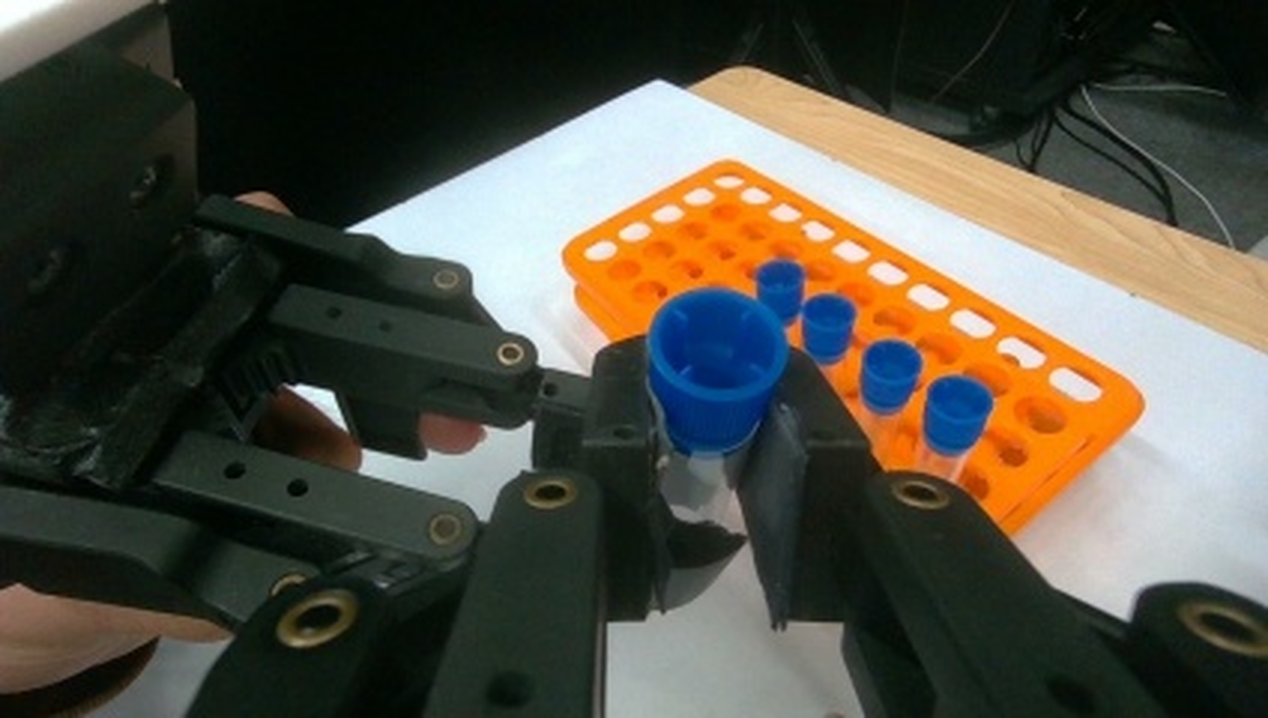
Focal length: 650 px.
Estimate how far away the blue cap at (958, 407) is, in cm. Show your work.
Real size ≈ 2.0 cm
Opposite edges: (958, 378), (958, 453)
Size in the image = 453 − 378 = 75 px
Distance from the camera = focal length × real size ÷ size in the image = 650 × 2.0 ÷ 75 = 17.3 cm
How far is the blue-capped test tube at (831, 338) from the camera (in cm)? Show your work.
Real size ≈ 1.4 cm
Opposite edges: (802, 331), (849, 343)
Size in the image = √((849 − 802)² + (343 − 331)²) = 49 px
Distance from the camera = focal length × real size ÷ size in the image = 650 × 1.4 ÷ 49 = 18.6 cm
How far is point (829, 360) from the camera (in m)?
0.204
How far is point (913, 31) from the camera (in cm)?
136.2
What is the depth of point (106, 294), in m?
0.104
